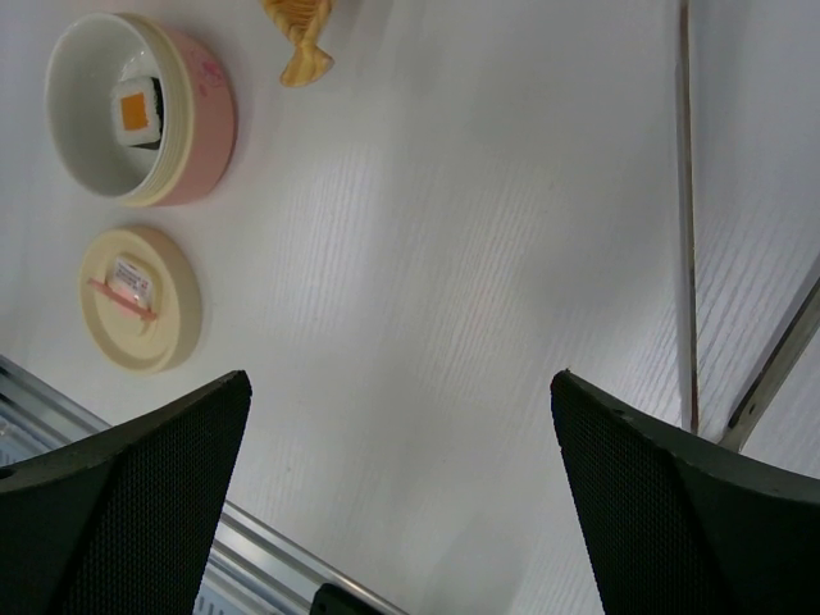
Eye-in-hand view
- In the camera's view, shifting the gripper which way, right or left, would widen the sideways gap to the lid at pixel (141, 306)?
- right
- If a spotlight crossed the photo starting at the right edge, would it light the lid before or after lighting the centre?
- after
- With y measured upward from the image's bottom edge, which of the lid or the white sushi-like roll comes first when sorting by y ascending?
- the lid
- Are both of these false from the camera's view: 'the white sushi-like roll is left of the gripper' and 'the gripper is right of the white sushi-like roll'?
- no
